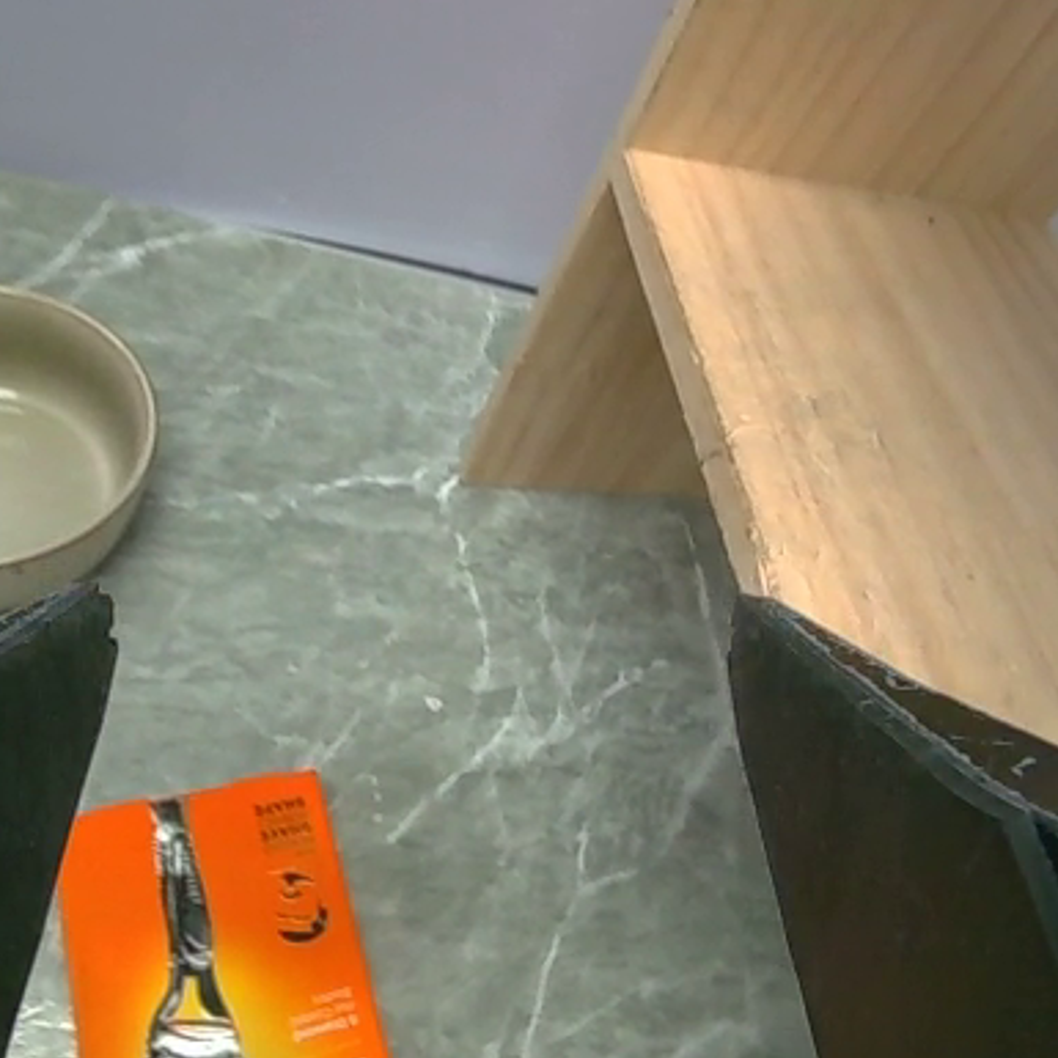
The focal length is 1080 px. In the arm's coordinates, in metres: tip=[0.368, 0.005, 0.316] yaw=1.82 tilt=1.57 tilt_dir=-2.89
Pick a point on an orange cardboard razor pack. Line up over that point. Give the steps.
Orange cardboard razor pack: at (218, 963)
Going straight down, the gripper lands at: (204, 1048)
Gap right in the picture ≈ 0.001 m
Gap up in the picture ≈ 0.027 m
Picture right, in the arm's axes = (cos(yaw), sin(yaw)) = (cos(1.82), sin(1.82)) = (-0.247, 0.969)
Picture up, in the arm's axes = (-sin(yaw), cos(yaw)) = (-0.969, -0.247)
Move = gap right · picture right + gap up · picture up = 0.001 · (-0.247, 0.969) + 0.027 · (-0.969, -0.247) = (-0.026, -0.006) m
Target = tip + move = (0.368, 0.005) + (-0.026, -0.006) = (0.342, -0.001) m
Length of the move = √((-0.026)² + (-0.006)²) = 0.027 m
Lined up to begin with (within 0.02 m)? 0.027 ≥ 0.02, so no
